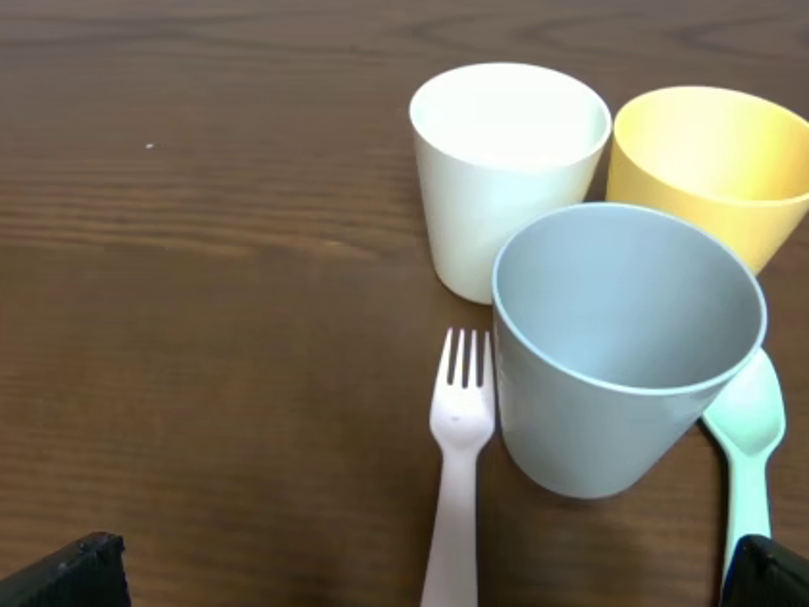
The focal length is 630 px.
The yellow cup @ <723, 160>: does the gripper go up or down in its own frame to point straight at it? Shift up.
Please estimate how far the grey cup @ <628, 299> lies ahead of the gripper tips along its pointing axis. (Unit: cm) About 13.3 centimeters, forward only.
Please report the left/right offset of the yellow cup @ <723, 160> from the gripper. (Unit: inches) Something like 5.0 inches right.
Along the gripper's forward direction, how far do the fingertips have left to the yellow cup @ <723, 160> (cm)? Looks like 19.5 centimeters.
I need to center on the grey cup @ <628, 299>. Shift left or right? Going by the photo, right.
